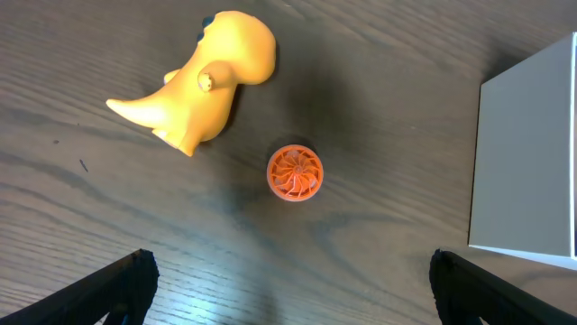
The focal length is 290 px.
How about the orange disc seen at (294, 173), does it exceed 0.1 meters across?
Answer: No.
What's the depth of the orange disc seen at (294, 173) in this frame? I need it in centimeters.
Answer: 26.0
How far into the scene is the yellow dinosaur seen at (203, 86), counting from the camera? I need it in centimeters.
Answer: 20.9
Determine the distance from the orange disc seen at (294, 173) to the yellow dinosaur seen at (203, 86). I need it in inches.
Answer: 4.1
